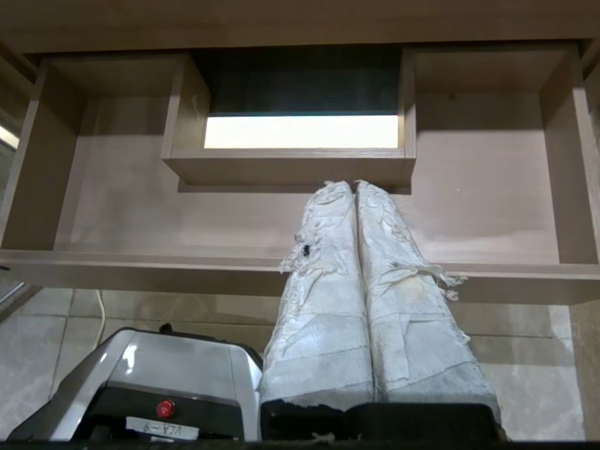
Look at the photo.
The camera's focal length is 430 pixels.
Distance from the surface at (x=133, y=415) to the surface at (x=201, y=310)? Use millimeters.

299 mm

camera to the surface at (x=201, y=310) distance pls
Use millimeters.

972 mm

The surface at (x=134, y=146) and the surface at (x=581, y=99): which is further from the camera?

The surface at (x=134, y=146)

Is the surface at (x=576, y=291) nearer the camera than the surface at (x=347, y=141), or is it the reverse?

The surface at (x=576, y=291)

